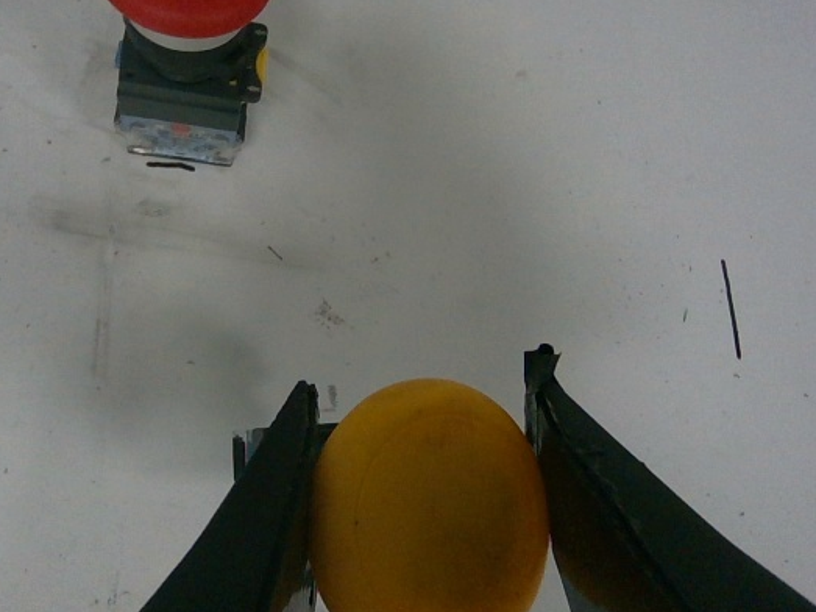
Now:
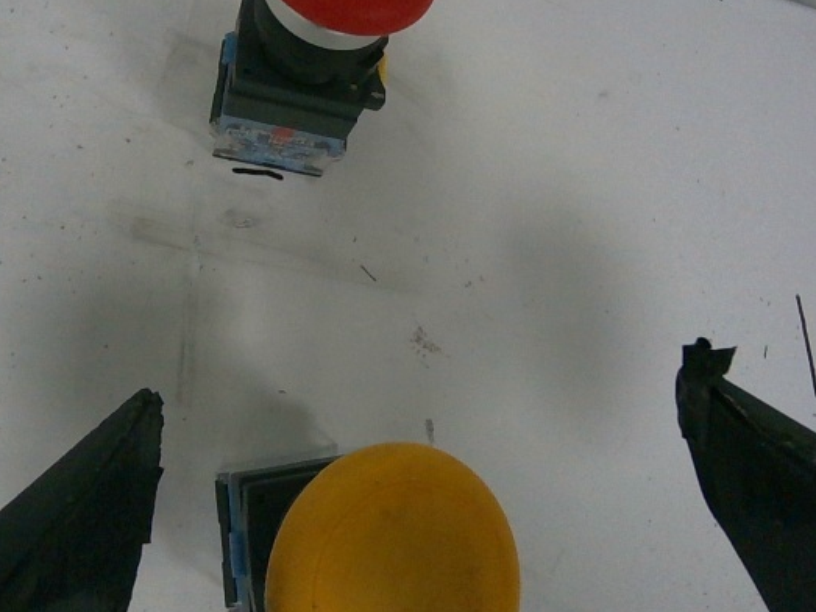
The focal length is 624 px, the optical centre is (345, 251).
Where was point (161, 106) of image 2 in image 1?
[80, 109]
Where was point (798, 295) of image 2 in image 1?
[723, 260]
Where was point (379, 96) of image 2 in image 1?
[256, 89]
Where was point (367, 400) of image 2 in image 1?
[272, 369]
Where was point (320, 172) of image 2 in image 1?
[229, 162]
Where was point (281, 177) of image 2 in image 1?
[193, 168]
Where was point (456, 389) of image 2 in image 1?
[360, 358]
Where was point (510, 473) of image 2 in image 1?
hidden
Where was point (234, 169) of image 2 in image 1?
[148, 163]
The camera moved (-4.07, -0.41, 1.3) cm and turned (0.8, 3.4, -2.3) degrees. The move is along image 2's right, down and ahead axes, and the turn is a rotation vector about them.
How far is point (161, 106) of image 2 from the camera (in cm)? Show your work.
In image 1: (80, 109)
Lens distortion: small
Without the rotation = (80, 109) rotated by (-0.8, -3.4, 2.3) degrees = (42, 103)
Disparity in x = 42 - 161 = -119 px
Pixels from centre = 42 - 345 = -303 px
Depth = (focal length * move right - pixels from centre * move ahead) / disparity = (624 * (-4.07) - (-303) * 1.3) / (-119) = (-2539.68 - (-393.9)) / (-119) = -2145.78 / (-119) = 18.0 cm
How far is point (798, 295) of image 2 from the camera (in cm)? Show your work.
In image 1: (723, 260)
Lens distortion: small
Without the rotation = (723, 260) rotated by (-0.8, -3.4, 2.3) degrees = (673, 282)
Disparity in x = 673 - 798 = -125 px
Pixels from centre = 673 - 345 = 328 px
Depth = (focal length * move right - pixels from centre * move ahead) / disparity = (624 * (-4.07) - 328 * 1.3) / (-125) = (-2539.68 - 426.4) / (-125) = -2966.08 / (-125) = 23.7 cm
